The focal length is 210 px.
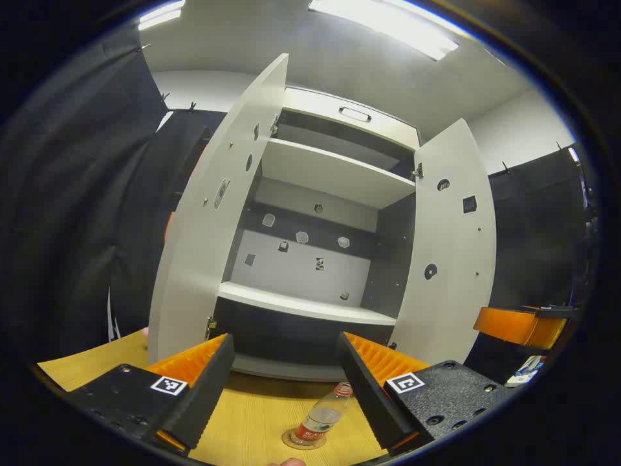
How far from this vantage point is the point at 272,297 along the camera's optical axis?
530 mm

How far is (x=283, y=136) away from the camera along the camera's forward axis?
66.4 centimetres

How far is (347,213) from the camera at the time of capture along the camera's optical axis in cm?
77.6

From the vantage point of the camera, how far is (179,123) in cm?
81.7

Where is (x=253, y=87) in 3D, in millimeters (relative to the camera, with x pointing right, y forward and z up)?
(-78, 233, 254)

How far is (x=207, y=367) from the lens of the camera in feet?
0.275

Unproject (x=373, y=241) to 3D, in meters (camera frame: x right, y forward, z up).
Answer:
(0.248, 0.783, -0.035)

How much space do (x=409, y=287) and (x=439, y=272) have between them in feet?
0.366

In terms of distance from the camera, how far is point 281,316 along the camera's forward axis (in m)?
0.645

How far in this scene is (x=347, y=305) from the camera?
0.733 metres

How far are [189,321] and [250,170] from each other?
34.9cm

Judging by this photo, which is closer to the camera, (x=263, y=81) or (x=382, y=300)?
(x=263, y=81)

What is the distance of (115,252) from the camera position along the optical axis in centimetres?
56.6

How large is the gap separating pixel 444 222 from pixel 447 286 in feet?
0.556

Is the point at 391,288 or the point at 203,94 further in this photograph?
the point at 203,94

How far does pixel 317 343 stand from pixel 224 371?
667mm

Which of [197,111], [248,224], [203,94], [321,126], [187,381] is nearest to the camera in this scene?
[187,381]

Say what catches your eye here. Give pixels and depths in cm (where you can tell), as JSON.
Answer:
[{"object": "tall white cabinet", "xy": [319, 213], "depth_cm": 75.5}, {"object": "pale wood-grain worktop", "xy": [255, 414]}]
